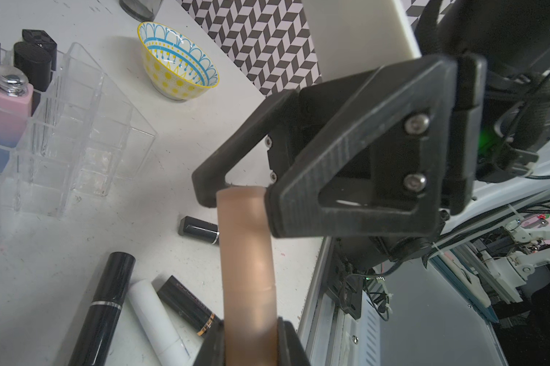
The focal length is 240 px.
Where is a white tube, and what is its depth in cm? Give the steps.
Position in the image: (157, 325)
Endpoints: (144, 331), (169, 318)
Apparent size = sqrt((169 - 144)^2 + (331 - 318)^2) = 28 px
Physical size: about 2.1 cm
Distance from the camera = focal length * physical size / apparent size = 240 * 2.1 / 28 = 18.0 cm
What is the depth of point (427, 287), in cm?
55.1
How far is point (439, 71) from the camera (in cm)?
8.9
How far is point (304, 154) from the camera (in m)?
0.084
